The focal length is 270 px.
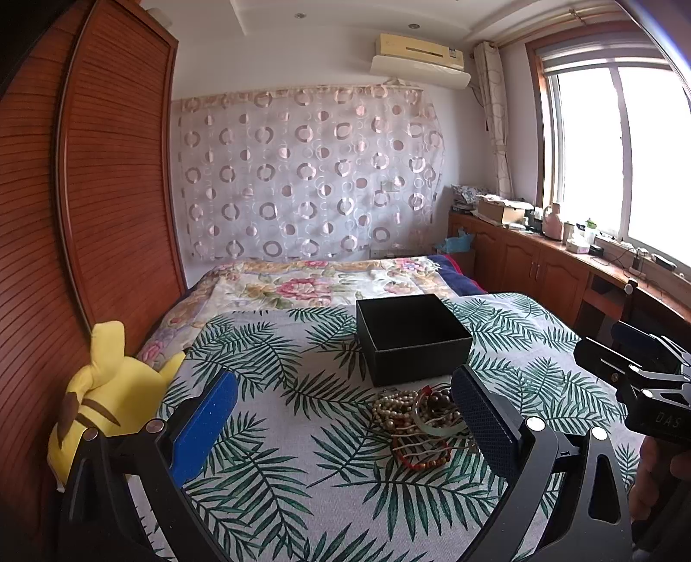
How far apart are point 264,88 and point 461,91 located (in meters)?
1.745

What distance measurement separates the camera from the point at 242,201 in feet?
6.414

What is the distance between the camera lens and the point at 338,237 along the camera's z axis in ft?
7.230

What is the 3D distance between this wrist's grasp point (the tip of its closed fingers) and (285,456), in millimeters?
163

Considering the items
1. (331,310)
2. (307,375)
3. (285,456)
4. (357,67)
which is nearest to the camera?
(285,456)

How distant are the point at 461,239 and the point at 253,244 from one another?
1.676m

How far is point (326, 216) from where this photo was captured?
212.0 centimetres

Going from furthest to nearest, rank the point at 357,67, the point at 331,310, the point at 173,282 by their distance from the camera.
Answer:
1. the point at 357,67
2. the point at 173,282
3. the point at 331,310

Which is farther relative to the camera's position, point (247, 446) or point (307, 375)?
point (307, 375)

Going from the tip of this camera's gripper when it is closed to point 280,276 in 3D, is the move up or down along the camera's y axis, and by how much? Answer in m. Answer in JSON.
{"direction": "up", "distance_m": 0.131}

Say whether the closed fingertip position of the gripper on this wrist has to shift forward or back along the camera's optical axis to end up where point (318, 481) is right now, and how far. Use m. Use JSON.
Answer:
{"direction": "forward", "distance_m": 0.066}

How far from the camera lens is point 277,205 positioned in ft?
6.619

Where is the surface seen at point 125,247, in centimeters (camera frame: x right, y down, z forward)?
(-82.6, -17.5, 73.1)

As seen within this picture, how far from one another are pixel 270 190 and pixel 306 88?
92.6 cm

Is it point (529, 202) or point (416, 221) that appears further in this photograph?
point (416, 221)

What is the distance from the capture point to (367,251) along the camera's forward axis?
2.287 m

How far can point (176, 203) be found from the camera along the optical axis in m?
1.839

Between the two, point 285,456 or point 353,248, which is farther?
point 353,248

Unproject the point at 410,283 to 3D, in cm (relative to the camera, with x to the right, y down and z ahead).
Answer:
(32.9, -5.2, 130.7)

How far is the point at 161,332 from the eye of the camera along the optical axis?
0.794m

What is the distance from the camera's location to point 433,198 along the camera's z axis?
214.5 centimetres

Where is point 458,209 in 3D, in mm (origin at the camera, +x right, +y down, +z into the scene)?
(1008, -754, 2144)

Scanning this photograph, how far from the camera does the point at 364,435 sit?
0.804 feet

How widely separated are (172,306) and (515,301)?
132.2cm

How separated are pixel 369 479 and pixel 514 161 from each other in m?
2.422

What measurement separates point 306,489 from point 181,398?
202 millimetres

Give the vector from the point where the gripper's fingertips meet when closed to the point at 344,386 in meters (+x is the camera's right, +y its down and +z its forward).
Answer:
(0.000, 0.078, 0.182)
